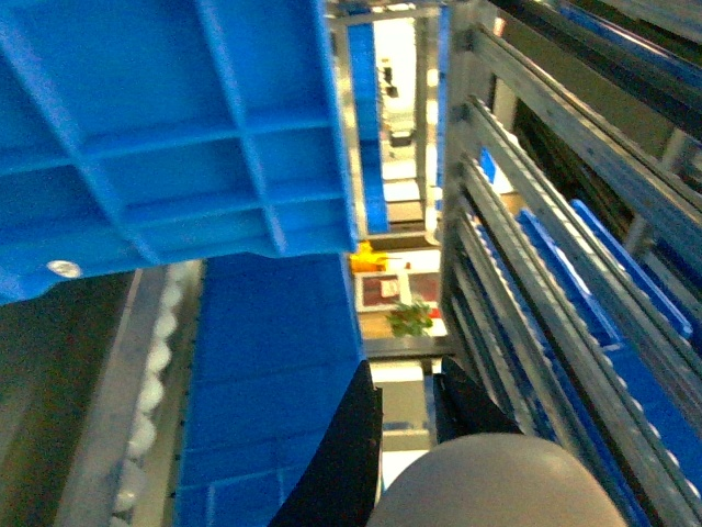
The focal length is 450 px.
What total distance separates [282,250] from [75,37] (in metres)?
0.08

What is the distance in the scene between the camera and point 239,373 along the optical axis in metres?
0.42

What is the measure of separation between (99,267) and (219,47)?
8.9 cm

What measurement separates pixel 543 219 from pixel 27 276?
0.67 metres

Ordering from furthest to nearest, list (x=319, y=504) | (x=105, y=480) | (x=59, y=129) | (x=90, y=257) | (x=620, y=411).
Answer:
(x=620, y=411), (x=105, y=480), (x=90, y=257), (x=59, y=129), (x=319, y=504)

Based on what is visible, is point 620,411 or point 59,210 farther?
point 620,411

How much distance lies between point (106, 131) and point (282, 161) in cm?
4.7

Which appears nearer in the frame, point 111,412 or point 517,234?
point 111,412

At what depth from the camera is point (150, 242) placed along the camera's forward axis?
0.14m

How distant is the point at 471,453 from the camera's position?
0.07m

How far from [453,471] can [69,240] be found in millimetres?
133

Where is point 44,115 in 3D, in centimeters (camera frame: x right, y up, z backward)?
(-7.6, 3.9, -10.5)

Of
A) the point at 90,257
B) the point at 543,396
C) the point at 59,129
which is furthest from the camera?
the point at 543,396

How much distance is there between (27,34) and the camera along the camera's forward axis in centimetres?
9.8

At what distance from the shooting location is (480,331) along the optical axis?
100.4cm

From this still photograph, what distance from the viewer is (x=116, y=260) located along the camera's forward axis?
0.487 ft

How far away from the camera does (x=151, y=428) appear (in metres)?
0.29

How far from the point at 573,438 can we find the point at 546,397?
0.280 ft

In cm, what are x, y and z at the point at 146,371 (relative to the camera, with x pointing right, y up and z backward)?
(-15.0, -6.6, -30.6)

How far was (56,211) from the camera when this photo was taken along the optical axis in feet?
0.43

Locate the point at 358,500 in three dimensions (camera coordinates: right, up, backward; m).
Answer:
(0.000, -0.036, -0.070)

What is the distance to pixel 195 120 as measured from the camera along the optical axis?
0.12 meters

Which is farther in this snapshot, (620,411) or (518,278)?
(518,278)
